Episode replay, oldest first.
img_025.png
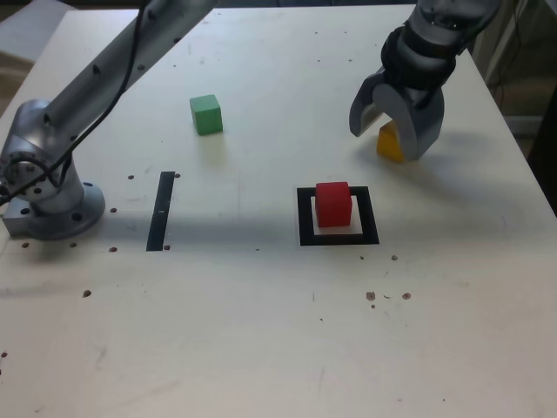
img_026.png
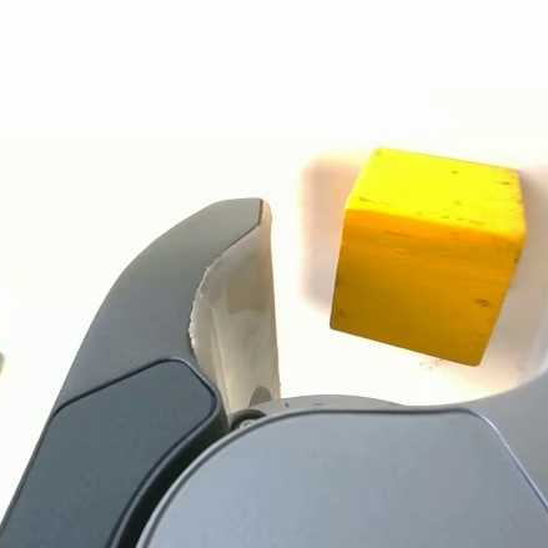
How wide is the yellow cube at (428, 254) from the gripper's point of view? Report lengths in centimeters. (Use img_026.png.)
4.0
